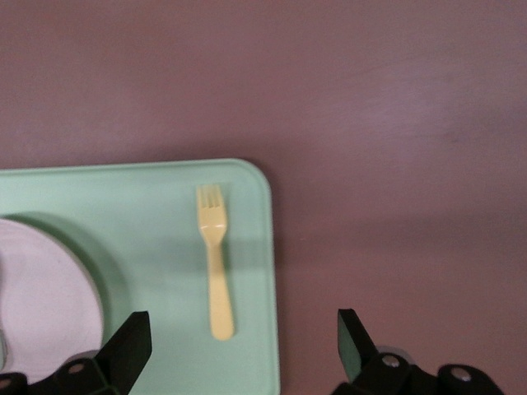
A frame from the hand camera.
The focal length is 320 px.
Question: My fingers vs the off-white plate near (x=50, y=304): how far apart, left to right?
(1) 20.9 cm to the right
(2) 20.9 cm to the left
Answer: (2) 20.9 cm to the left

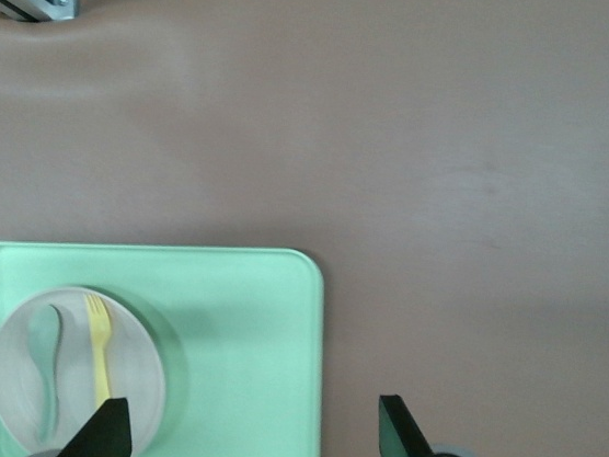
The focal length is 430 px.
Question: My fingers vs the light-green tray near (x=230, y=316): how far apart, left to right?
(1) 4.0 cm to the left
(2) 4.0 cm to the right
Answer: (1) 4.0 cm to the left

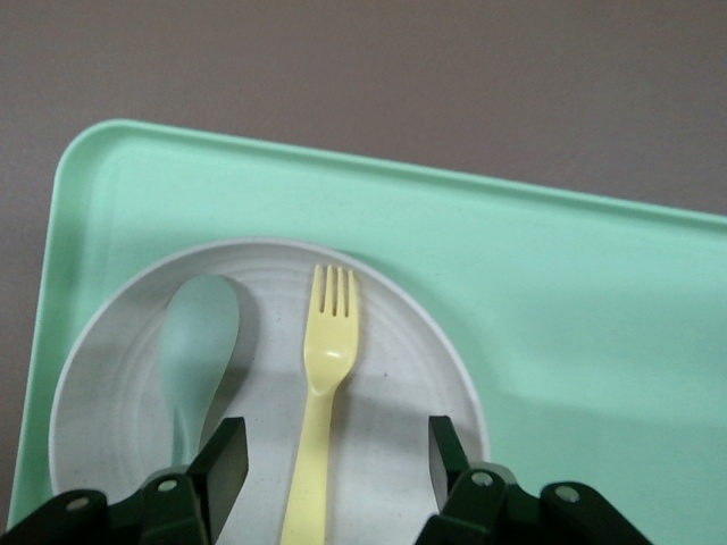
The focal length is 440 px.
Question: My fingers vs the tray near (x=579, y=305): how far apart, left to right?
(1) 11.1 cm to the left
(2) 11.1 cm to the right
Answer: (2) 11.1 cm to the right

